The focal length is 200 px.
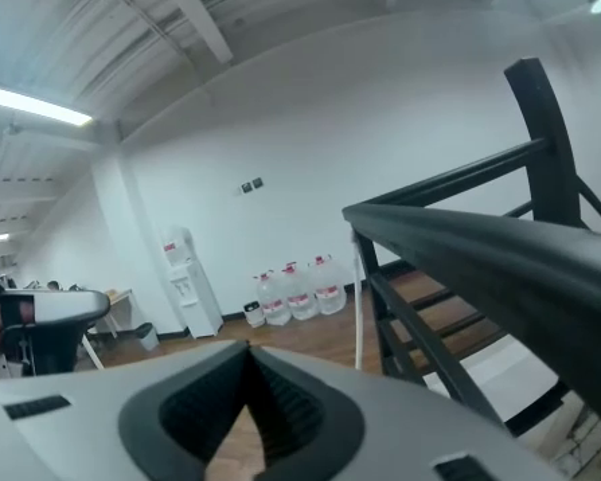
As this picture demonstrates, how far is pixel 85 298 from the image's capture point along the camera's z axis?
12.2 centimetres

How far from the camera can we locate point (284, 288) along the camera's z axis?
6.348 ft

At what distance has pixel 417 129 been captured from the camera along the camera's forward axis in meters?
1.855

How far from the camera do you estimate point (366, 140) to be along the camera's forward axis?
1880 mm

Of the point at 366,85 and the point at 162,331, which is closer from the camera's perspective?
the point at 366,85

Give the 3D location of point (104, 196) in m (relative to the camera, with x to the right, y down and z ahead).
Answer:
(-2.362, -0.551, 1.699)

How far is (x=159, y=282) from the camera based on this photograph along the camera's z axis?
1.901 metres

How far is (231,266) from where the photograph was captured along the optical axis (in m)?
2.097

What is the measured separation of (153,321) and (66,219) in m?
2.472

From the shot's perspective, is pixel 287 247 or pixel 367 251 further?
pixel 287 247

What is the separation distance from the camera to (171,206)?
1.963 metres

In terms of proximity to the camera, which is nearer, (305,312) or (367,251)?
(367,251)

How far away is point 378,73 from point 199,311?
3126 mm

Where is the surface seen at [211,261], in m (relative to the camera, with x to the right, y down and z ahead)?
(-0.975, 0.240, 2.087)

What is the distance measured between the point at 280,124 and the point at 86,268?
3.623 m

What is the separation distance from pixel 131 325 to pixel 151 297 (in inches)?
44.15

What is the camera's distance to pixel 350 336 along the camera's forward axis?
4.913 ft

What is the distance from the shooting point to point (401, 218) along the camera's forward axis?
1.004 feet

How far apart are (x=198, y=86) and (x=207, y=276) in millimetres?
2165

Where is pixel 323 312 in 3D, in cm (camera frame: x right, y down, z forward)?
(23.4, 68.5, 192.8)

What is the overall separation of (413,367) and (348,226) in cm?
164.1
